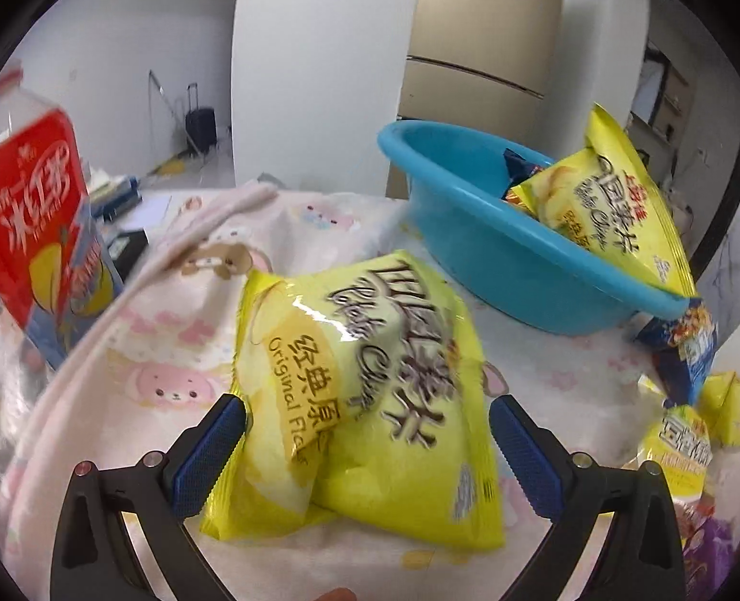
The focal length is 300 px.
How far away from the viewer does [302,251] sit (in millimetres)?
228

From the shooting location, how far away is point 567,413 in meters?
0.161

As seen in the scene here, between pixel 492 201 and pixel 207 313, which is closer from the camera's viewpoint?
pixel 492 201

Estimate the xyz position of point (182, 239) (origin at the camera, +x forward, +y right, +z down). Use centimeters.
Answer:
(18.4, -13.9, -4.7)

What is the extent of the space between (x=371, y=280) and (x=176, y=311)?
4.97 inches

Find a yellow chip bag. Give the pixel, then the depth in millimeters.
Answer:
(368, 396), 88 millimeters

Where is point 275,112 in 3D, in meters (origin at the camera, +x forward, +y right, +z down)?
(1.312, -0.513, -1.037)

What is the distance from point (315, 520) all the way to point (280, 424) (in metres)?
0.051

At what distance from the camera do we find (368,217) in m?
0.293

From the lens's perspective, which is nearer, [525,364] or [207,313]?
[207,313]

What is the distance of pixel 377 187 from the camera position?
5.361 feet

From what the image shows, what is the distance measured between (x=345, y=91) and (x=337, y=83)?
66mm

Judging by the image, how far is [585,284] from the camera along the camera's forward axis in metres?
0.142

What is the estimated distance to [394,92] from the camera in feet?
4.023

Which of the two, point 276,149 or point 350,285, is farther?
point 276,149

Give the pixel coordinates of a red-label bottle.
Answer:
(38,214)

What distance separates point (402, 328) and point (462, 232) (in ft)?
0.382

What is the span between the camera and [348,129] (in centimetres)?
139.2

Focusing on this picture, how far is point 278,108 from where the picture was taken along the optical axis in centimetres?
129.7
